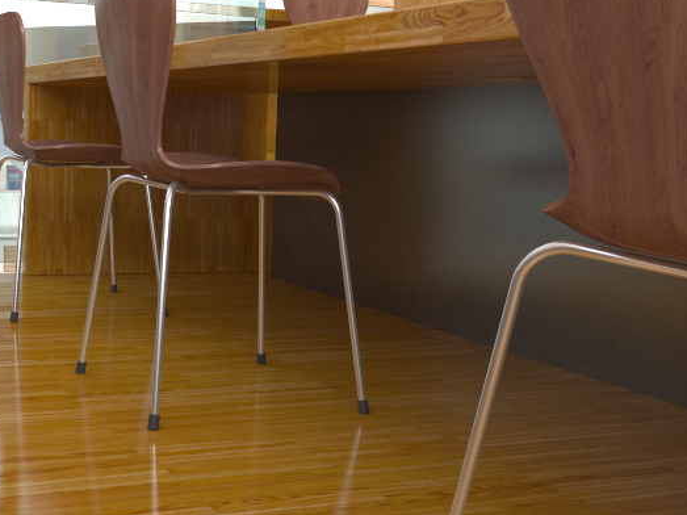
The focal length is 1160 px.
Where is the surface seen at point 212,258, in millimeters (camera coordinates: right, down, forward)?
(-410, 2, 3614)

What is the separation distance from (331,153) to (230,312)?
0.59 m

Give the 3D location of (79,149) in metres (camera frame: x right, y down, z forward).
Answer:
(-0.60, -0.25, 2.62)

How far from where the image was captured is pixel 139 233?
3.49 meters

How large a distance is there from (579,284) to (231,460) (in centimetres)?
97

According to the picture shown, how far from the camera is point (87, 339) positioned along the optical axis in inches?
81.2

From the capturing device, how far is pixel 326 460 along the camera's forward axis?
1613 mm

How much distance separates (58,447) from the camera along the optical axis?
5.24 ft

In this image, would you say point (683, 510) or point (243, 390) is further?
point (243, 390)

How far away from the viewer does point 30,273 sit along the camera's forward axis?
11.0 feet

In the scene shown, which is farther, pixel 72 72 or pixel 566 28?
pixel 72 72

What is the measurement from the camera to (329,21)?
165 centimetres

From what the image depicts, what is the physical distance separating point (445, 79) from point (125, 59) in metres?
0.70

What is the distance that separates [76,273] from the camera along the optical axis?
3.41 m

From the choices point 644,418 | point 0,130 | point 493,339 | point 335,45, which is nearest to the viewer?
point 335,45

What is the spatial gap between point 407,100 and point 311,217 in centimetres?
58

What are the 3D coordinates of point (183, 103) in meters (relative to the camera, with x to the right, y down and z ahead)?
(-0.49, -0.47, 3.51)

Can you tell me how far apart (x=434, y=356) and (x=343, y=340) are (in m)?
0.23

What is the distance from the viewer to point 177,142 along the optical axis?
11.5 ft

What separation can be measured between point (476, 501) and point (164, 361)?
0.91 meters

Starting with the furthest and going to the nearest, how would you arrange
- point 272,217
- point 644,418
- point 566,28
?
point 272,217, point 644,418, point 566,28

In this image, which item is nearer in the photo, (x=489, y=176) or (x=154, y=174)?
(x=154, y=174)

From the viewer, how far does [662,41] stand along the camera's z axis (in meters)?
0.87
